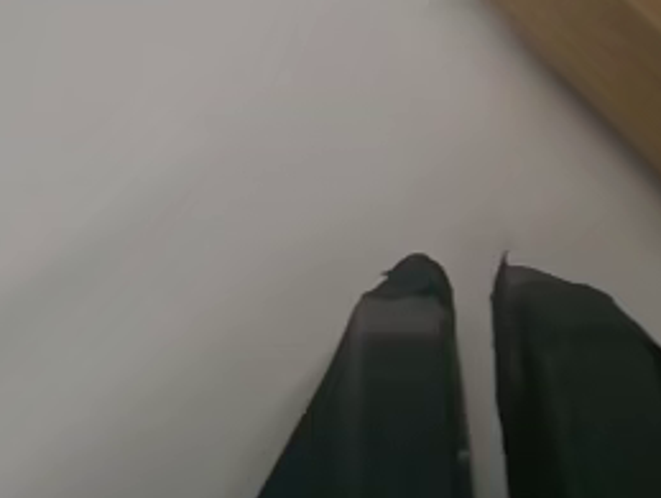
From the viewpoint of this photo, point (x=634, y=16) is 115 mm away.
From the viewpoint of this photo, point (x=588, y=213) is 125 mm away.
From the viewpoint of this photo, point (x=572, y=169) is 128 mm away.
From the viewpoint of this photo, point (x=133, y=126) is 132 mm away.
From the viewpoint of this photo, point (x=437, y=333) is 78 mm away.
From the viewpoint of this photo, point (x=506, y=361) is 84 mm away.
